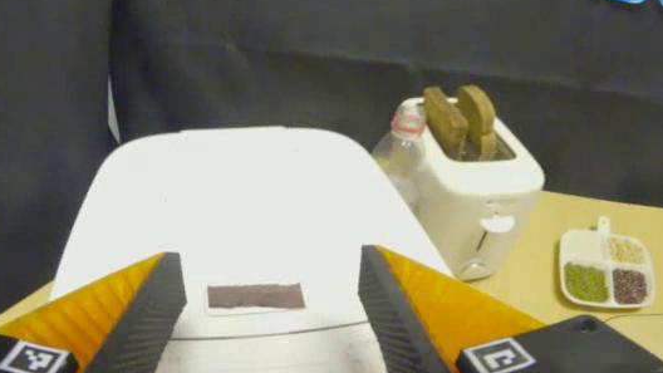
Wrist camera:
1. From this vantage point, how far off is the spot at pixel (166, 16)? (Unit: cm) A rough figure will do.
61 cm
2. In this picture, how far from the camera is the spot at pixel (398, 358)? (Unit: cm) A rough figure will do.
12 cm
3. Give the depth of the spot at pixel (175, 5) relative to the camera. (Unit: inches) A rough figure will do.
23 in
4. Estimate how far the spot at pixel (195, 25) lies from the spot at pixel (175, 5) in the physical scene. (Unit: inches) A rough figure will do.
2 in
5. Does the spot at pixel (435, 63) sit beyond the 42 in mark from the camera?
No
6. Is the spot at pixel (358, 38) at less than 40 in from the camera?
Yes
